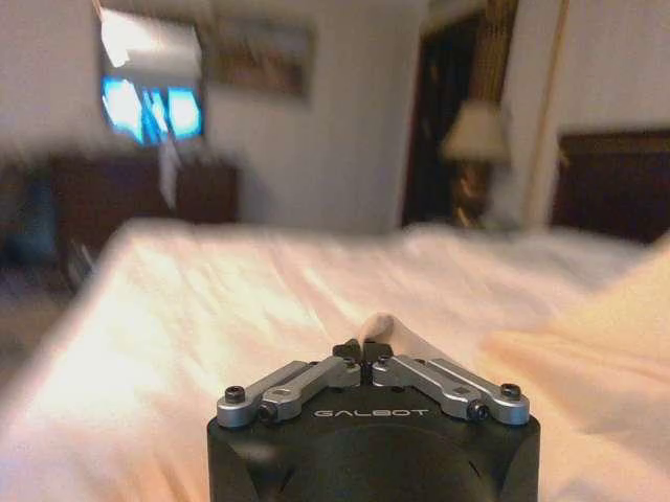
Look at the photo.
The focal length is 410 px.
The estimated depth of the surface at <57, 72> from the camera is 9.2 feet.
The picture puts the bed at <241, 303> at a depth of 2.9 feet.
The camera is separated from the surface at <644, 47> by 6.1 feet.
